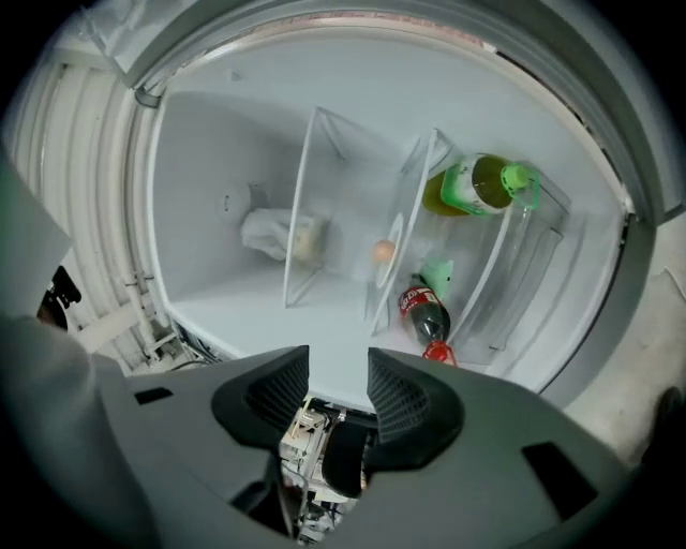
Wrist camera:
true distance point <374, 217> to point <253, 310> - 0.445 metres.
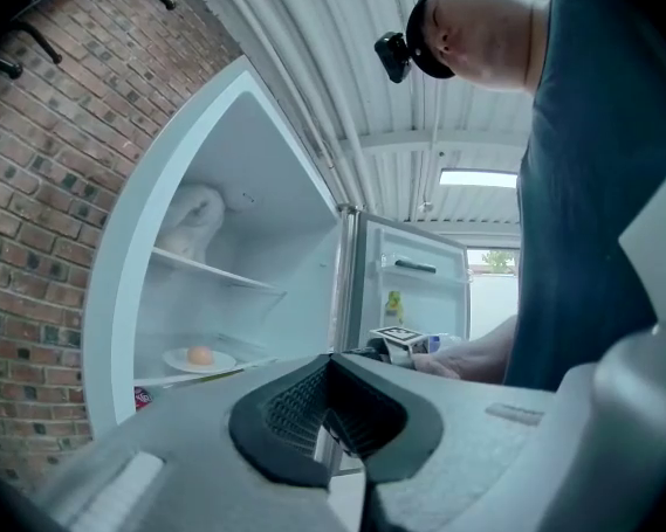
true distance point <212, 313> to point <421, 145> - 2.037 metres.
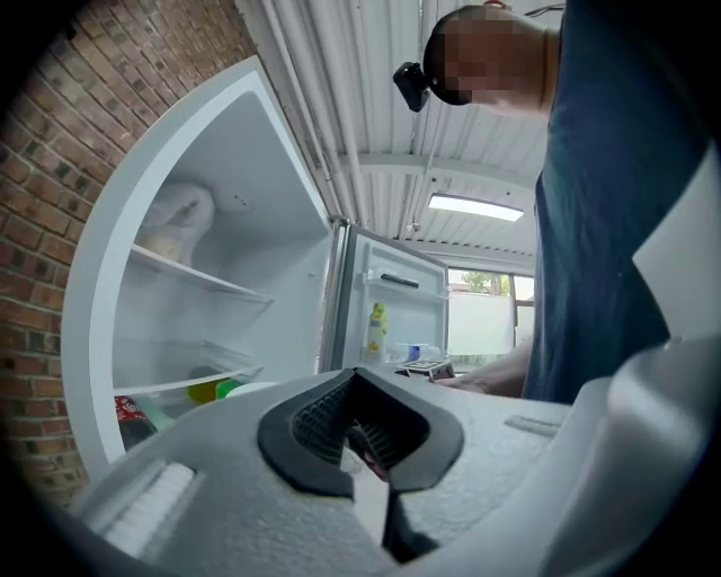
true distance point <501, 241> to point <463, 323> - 1.776 metres.
